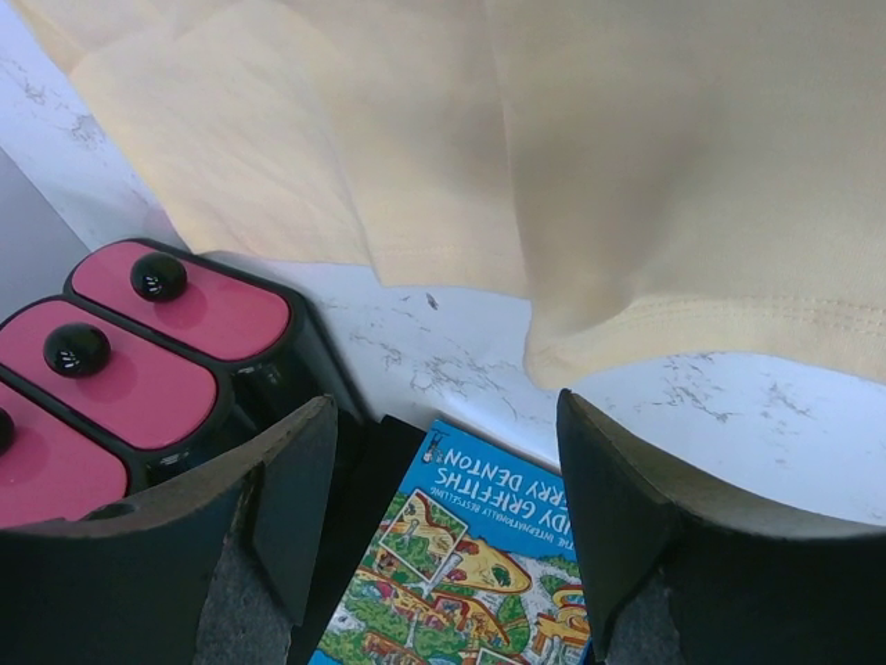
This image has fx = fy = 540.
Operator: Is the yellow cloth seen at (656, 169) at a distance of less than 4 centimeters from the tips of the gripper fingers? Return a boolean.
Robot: false
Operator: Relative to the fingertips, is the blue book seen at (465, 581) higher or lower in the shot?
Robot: lower
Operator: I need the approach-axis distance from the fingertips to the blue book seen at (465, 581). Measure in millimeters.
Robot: approximately 6 millimeters
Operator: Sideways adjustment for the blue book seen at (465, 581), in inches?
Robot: 0.4 inches right
